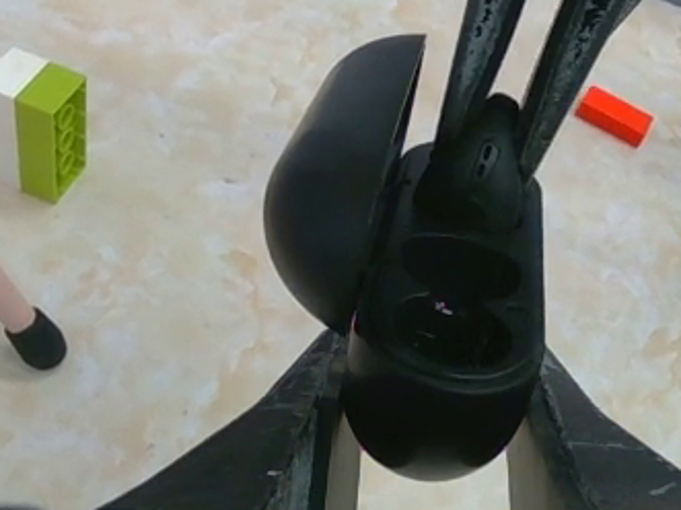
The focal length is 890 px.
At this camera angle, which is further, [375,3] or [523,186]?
[375,3]

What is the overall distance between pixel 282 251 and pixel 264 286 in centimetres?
36.1

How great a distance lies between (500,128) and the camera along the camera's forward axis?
0.129 m

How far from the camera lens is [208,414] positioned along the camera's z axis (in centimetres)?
41.3

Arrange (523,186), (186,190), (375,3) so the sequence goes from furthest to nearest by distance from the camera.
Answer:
(375,3)
(186,190)
(523,186)

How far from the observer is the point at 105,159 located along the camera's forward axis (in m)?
0.498

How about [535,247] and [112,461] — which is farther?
[112,461]

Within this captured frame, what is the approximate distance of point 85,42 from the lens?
55.4 centimetres

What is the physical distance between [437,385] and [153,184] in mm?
412

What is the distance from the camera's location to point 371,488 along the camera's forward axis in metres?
0.405

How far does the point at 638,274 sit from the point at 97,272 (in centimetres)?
30.9

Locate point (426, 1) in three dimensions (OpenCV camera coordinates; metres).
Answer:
(0.066, -0.192, 0.665)

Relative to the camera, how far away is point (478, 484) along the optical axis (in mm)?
418

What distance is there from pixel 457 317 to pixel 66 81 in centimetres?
37.1

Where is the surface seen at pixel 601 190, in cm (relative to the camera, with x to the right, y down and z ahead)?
(17.2, -4.3, 57.0)

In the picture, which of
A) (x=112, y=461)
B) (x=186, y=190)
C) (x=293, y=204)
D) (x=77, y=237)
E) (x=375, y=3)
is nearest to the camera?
(x=293, y=204)

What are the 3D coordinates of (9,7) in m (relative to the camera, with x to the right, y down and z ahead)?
(-0.200, -0.151, 0.560)

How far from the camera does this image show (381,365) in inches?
4.05

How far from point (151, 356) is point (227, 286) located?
56 millimetres

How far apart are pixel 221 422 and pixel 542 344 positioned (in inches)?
12.49

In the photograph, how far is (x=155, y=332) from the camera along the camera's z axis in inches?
17.14

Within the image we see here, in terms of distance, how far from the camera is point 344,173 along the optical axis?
10.8 centimetres
